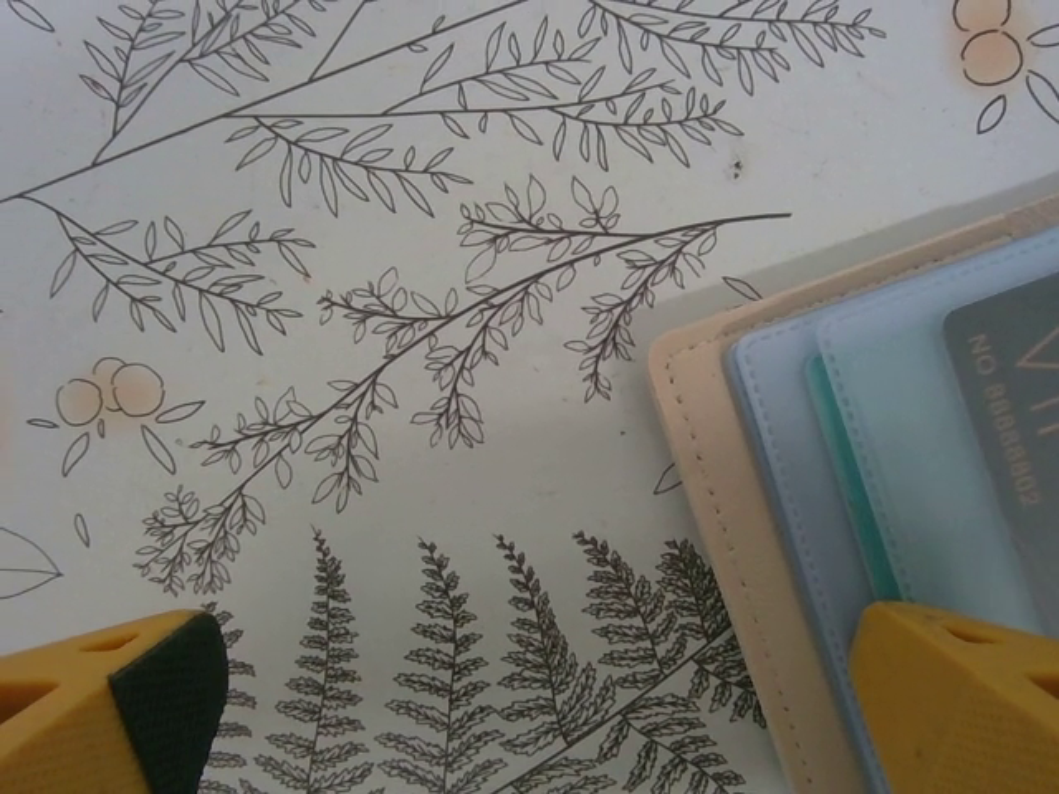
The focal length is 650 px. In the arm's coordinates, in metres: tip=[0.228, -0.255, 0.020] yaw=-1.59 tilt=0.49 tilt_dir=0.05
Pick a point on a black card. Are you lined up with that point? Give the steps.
Black card: at (1001, 339)
Where the gripper would land: (538, 613)
Error right in the image: about 0.068 m
Error up in the image: about 0.042 m
Image right, in the arm's axes = (cos(yaw), sin(yaw)) = (cos(-1.59), sin(-1.59)) = (-0.019, -1.000)
Image up, in the arm's axes = (-sin(yaw), cos(yaw)) = (1.000, -0.019)
Move = error right * image right + error up * image up = 0.068 * (-0.019, -1.000) + 0.042 * (1.000, -0.019) = (0.041, -0.069) m
New position = tip + move = (0.228, -0.255) + (0.041, -0.069) = (0.269, -0.324) m
Length of the move = sqrt(0.041^2 + (-0.069)^2) = 0.080 m
Lined up (within 0.02 m)? 0.080 >= 0.02, so no
